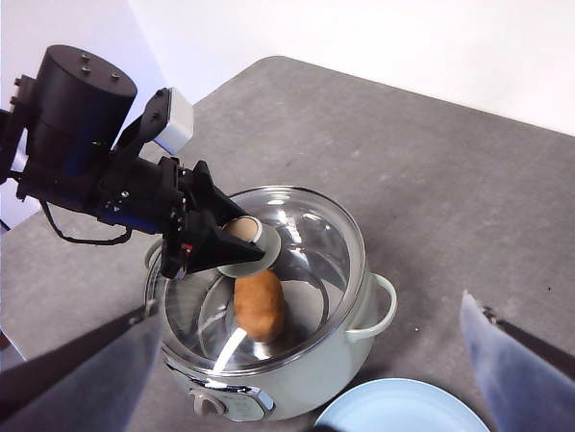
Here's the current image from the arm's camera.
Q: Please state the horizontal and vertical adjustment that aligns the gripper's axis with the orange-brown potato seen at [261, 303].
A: 5.8 cm left, 17.0 cm down
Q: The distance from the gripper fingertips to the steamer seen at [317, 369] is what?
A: 30.6 cm
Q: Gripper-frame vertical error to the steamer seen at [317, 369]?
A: 20.6 cm down
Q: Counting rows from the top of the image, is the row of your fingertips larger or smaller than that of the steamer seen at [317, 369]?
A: smaller
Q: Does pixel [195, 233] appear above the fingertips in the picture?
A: yes
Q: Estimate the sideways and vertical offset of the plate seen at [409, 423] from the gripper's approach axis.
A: 9.8 cm right, 28.1 cm down
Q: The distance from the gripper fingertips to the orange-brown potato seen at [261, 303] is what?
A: 34.1 cm
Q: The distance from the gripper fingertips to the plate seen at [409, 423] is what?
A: 37.9 cm
